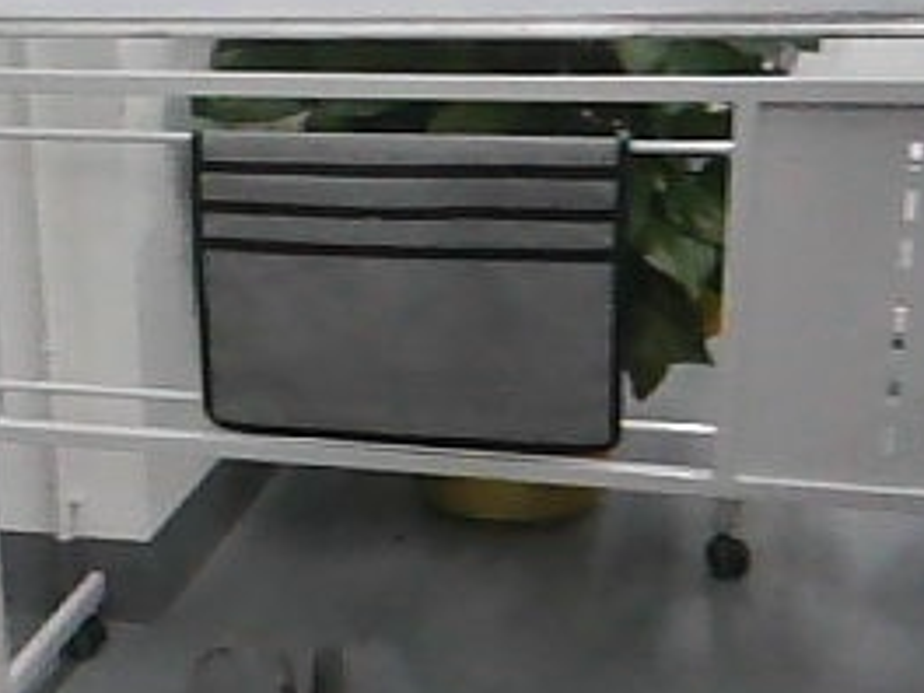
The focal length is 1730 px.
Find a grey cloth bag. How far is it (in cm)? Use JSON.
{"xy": [404, 288], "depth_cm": 158.1}
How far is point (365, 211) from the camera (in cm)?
156.8
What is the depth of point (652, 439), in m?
1.694
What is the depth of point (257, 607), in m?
2.256
